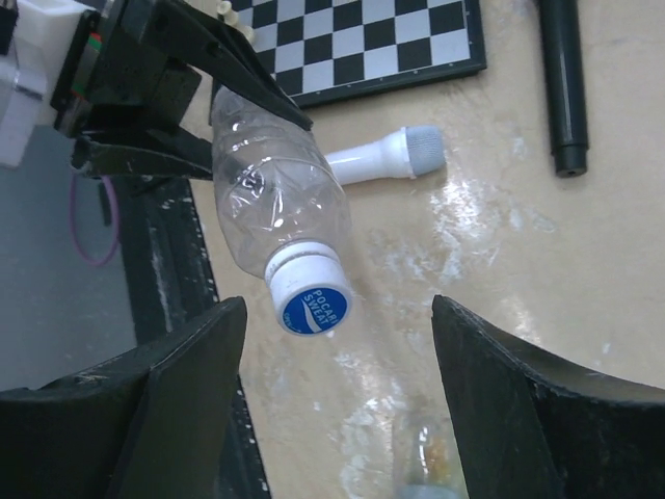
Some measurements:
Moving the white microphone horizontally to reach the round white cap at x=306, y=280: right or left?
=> left
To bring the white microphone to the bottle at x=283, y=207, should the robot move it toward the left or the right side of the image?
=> left
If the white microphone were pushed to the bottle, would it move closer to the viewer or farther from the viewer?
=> closer
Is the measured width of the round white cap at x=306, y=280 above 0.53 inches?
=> yes
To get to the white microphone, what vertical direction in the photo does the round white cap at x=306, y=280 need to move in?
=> up
